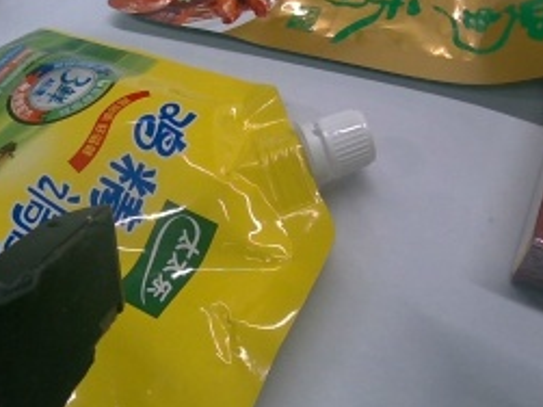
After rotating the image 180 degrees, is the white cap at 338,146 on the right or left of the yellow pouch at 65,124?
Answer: Left
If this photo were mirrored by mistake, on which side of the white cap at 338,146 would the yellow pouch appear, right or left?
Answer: Right
